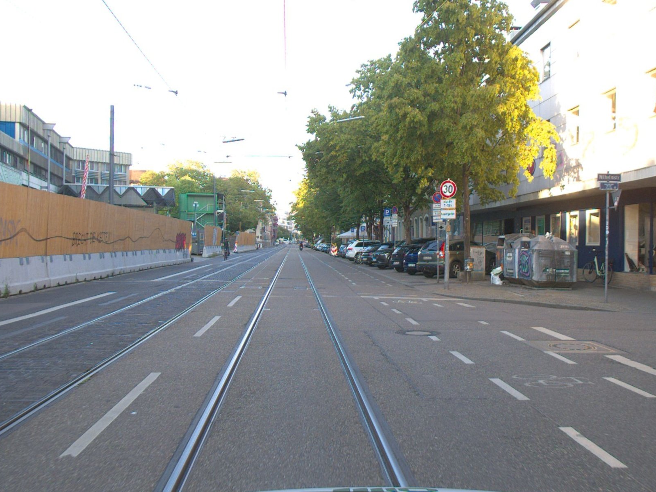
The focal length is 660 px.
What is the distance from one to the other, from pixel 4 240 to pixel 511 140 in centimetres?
1652

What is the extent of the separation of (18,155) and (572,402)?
7868 cm

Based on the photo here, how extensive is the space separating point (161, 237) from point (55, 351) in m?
32.2

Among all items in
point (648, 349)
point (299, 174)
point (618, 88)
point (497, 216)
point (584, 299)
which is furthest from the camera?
point (299, 174)

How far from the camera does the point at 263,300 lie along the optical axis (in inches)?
684

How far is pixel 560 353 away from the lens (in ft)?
30.5

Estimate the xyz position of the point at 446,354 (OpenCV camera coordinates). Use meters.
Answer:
(1.66, 1.44, 9.25)

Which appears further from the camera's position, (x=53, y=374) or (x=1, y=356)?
(x=1, y=356)

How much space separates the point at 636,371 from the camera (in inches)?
316

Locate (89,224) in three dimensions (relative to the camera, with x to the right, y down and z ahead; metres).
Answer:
(-9.28, -0.82, 26.15)

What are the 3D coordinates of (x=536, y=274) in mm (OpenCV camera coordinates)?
(6653, 885, 20908)

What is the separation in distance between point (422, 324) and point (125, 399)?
7126 mm

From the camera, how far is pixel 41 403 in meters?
6.34

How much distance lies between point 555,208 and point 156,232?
74.5 ft

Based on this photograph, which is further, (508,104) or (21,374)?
(508,104)

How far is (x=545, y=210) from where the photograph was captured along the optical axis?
2955cm

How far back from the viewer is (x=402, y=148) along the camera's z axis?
2465 cm

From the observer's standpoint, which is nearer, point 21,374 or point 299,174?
point 21,374

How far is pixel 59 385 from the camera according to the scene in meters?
7.11

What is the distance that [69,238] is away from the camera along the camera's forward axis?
951 inches

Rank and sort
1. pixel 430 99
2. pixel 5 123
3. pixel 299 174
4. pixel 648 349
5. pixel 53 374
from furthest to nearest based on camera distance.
pixel 5 123 → pixel 299 174 → pixel 430 99 → pixel 648 349 → pixel 53 374

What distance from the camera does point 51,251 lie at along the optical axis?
22.4 meters

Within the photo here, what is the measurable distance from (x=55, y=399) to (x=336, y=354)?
3714 millimetres
